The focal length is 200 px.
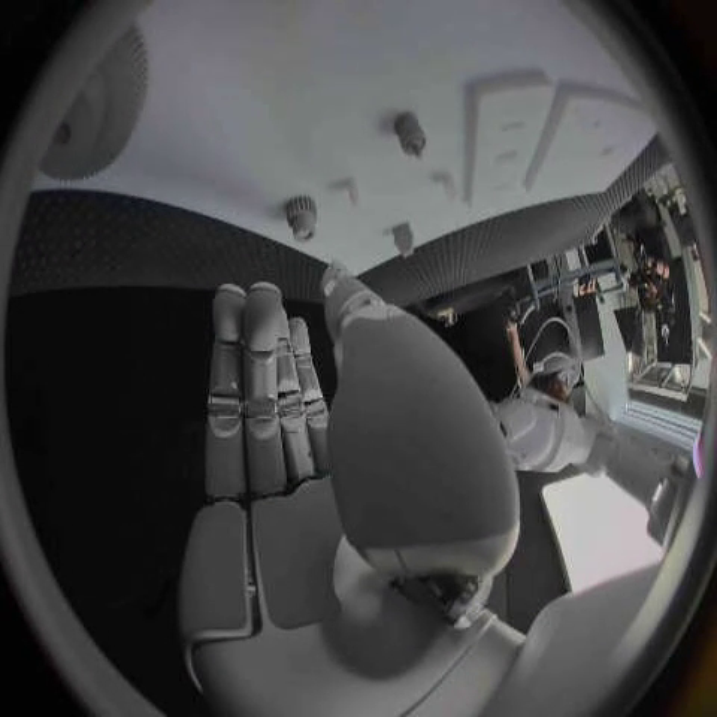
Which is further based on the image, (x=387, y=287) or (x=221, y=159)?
(x=387, y=287)

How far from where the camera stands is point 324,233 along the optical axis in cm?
17.0

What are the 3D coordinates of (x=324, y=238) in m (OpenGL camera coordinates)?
(-0.026, 0.090, -0.177)

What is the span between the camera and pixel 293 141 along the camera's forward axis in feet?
0.26

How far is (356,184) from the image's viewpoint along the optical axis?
12.1cm

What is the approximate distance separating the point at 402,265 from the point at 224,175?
0.27 m

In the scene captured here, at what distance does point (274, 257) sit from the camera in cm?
18.6

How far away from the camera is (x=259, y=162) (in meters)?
0.08

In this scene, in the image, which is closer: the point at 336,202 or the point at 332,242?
the point at 336,202

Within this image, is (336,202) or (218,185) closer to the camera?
(218,185)

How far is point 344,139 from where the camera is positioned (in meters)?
0.09

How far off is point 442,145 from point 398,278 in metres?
0.27

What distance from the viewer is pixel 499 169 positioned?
4.17 inches

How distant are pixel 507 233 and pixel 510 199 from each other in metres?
0.12

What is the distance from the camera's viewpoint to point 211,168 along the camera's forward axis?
7.2 cm

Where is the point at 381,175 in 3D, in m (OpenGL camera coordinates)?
(0.020, 0.100, -0.116)

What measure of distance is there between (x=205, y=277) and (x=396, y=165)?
192mm
